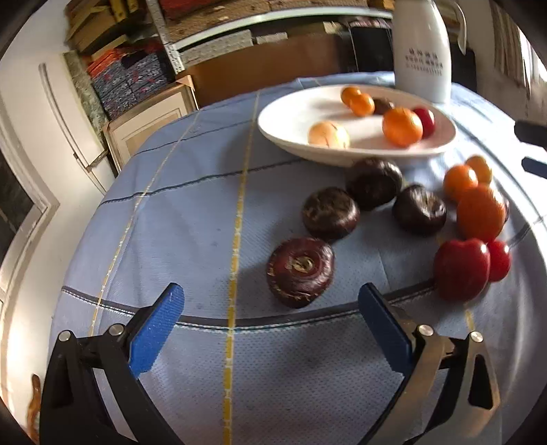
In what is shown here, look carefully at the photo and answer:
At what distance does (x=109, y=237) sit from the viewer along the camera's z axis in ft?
0.727

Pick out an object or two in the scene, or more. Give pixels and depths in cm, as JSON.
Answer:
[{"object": "blue checked tablecloth", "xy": [169, 223], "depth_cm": 20.7}]

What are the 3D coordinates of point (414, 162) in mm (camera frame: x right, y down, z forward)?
(122, -52, 150)

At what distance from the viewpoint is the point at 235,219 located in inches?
7.41

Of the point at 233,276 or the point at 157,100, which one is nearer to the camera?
the point at 233,276

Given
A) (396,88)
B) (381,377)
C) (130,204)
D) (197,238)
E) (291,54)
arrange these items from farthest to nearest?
(291,54) → (396,88) → (130,204) → (197,238) → (381,377)

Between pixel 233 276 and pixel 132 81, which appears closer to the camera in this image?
pixel 233 276

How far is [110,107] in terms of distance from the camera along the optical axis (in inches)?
36.82

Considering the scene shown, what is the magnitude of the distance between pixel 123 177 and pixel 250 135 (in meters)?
0.264

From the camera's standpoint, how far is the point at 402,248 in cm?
13.1

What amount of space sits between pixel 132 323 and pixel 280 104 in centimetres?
31.6

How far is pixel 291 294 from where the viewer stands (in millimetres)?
110

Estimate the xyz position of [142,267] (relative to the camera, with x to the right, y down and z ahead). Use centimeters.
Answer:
(-12.6, 4.3, 17.5)

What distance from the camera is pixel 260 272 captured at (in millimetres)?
147

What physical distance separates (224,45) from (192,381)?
1.277 meters

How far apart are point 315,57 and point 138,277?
1.190 metres

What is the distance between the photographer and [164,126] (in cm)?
50.2

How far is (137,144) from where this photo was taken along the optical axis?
1.003 metres
